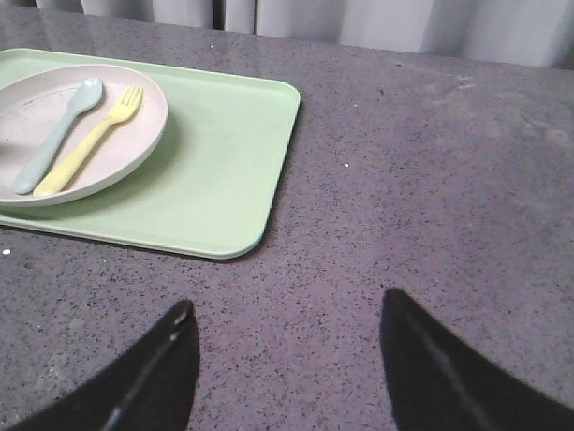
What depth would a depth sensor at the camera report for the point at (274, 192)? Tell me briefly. Approximately 408 millimetres.
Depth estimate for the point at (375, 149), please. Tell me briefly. I'd estimate 477 millimetres.
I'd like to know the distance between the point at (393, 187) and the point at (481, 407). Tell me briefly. Around 380 millimetres.
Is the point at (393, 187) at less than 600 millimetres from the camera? yes
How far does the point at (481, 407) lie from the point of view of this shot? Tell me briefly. 67 millimetres or so.
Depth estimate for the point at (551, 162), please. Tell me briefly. Looks like 473 millimetres.
